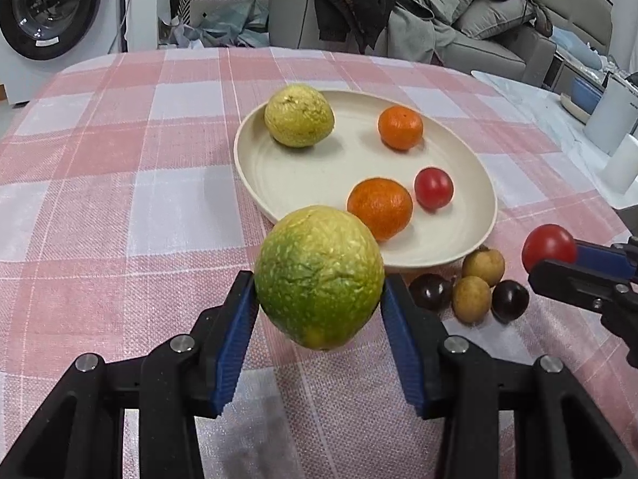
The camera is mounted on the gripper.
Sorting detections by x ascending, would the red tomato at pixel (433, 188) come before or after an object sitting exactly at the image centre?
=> after
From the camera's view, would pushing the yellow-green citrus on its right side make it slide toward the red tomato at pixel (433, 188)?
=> no
